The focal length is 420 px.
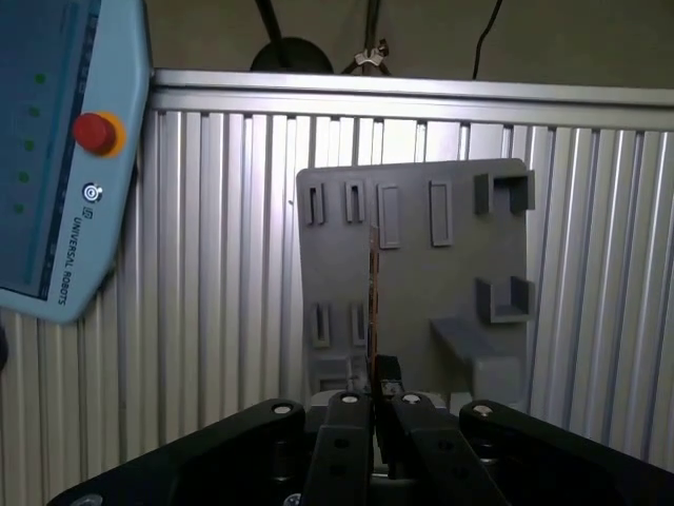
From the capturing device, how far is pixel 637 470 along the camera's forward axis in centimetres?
8.4

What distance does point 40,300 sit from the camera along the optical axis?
1.193ft

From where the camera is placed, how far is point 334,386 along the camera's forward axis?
378 millimetres

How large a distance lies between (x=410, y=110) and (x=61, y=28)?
0.299 meters

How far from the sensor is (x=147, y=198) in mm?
387

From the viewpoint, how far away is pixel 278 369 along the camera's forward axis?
40.1 centimetres

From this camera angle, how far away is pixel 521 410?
0.401 meters

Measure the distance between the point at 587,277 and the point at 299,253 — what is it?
0.271 meters

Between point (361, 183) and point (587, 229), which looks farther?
point (587, 229)

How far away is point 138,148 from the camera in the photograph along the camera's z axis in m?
0.382

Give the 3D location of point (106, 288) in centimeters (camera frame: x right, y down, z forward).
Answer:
(-22.1, 2.9, 39.5)

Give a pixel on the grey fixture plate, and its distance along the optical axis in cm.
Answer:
(442, 286), 38.3 cm

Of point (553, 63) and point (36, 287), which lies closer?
point (36, 287)

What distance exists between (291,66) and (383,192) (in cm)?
88.8

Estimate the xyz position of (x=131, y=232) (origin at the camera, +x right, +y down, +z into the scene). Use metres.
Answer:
(-0.194, -0.024, 0.390)

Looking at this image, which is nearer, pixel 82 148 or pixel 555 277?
pixel 82 148

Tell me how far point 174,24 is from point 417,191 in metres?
1.213

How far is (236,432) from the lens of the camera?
0.329ft
